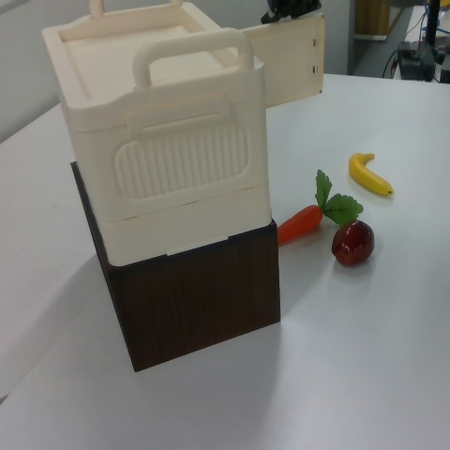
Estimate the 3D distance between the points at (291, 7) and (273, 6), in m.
0.039
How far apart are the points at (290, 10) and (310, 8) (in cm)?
4.2
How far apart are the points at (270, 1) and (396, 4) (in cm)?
25.6
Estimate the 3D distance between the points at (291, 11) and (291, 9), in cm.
0.6
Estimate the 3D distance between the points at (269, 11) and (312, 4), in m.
0.080
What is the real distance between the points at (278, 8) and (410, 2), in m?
0.270
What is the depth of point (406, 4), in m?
0.856
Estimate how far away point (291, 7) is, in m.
1.032
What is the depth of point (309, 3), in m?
1.051
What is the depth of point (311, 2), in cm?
104.5
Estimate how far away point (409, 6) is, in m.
0.860
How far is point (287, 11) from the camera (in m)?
1.039
